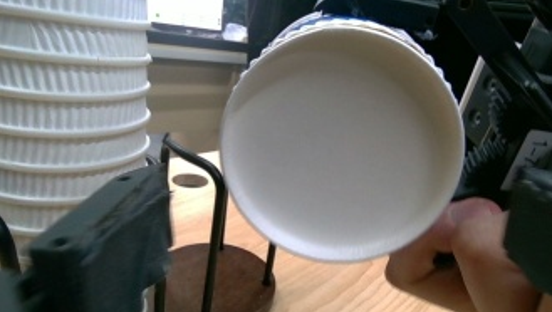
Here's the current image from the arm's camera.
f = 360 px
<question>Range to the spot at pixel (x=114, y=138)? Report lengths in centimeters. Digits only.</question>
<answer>17.3</answer>
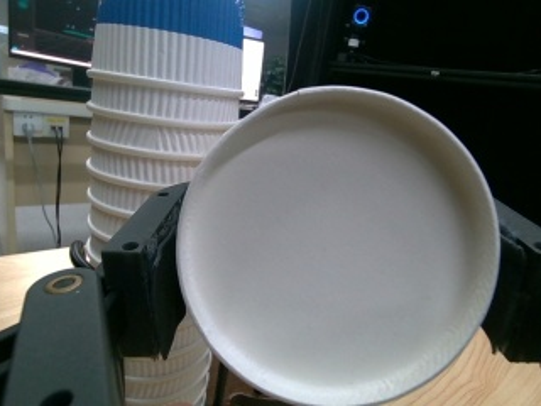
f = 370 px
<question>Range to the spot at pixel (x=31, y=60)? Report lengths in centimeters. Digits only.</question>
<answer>150.6</answer>
